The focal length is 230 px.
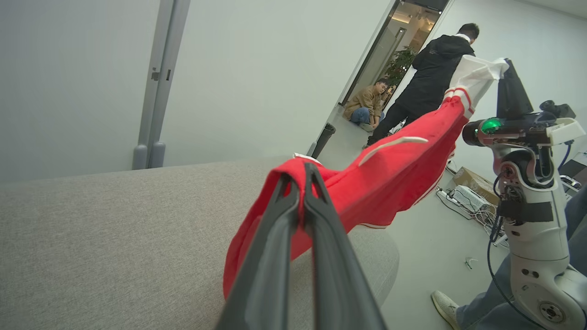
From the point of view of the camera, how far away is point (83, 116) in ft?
1.791

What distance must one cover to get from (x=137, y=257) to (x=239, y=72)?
666 millimetres

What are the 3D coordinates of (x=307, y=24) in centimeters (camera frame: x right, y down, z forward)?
(5.7, -52.8, 87.6)

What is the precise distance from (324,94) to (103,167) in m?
0.990

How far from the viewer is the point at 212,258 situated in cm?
34.5

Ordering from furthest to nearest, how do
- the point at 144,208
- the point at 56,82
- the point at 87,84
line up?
the point at 87,84, the point at 56,82, the point at 144,208

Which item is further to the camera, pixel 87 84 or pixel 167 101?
pixel 167 101

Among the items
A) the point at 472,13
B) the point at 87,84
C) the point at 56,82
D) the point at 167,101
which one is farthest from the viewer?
the point at 472,13

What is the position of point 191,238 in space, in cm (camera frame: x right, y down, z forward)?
(-16.5, 13.1, 35.8)

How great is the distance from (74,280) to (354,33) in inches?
49.54

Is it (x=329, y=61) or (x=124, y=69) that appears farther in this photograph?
(x=329, y=61)

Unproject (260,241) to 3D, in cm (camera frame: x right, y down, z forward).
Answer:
(-1.0, 2.5, 6.6)

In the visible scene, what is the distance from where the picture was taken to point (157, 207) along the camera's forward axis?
1.249 ft

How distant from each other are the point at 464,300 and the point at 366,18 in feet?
5.387

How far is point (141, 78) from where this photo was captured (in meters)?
0.591

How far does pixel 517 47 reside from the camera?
268.7cm

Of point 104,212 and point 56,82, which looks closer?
point 104,212

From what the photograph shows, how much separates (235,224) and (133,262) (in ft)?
0.562

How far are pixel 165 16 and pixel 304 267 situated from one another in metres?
0.680

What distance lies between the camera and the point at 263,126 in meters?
1.035

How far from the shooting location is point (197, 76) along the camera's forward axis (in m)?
0.704

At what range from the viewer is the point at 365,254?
549 millimetres

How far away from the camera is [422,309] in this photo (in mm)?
1090
